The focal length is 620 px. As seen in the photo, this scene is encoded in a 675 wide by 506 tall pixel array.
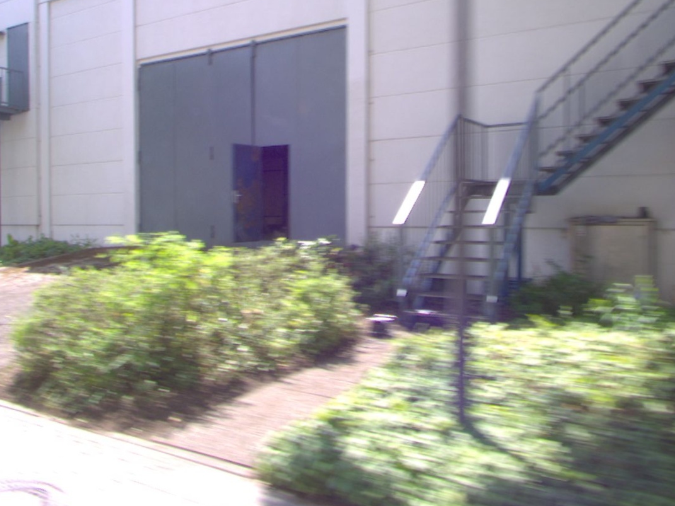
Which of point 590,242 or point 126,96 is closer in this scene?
point 590,242

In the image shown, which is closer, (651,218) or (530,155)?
(530,155)

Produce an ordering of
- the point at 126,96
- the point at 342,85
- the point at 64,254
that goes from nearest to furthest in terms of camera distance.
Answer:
the point at 342,85 < the point at 64,254 < the point at 126,96

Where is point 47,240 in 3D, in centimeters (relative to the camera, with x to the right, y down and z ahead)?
(-700, -30, 1493)

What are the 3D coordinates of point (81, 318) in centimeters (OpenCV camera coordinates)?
(-222, 54, 539)

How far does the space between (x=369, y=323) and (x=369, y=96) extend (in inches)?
211

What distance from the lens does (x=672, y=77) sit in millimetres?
7463

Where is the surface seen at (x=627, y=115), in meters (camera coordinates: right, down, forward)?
(4.23, -1.93, 8.93)

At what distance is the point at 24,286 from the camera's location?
10.0 meters

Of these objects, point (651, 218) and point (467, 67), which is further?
point (651, 218)

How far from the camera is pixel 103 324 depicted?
5365mm

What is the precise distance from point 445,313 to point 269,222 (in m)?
7.62

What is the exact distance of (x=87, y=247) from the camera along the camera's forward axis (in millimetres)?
14174

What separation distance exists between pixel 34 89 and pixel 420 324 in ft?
44.8

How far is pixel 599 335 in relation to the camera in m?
5.76

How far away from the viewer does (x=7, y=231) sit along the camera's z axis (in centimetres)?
1744

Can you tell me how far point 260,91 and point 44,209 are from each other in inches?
304

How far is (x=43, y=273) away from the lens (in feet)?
36.1

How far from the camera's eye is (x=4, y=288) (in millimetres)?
9885

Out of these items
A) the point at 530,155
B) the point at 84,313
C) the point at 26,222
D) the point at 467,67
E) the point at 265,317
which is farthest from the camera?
the point at 26,222

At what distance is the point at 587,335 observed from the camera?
5994 millimetres

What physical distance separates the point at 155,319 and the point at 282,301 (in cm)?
153

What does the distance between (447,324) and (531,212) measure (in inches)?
73.9
